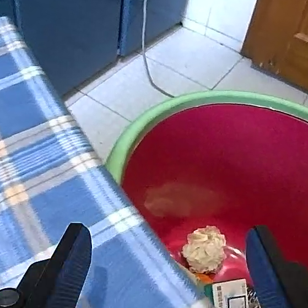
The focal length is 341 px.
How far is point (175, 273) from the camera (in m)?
0.17
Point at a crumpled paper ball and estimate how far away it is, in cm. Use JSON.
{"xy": [205, 250], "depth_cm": 42.8}
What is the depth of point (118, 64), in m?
1.16
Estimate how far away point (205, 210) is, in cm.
44.0
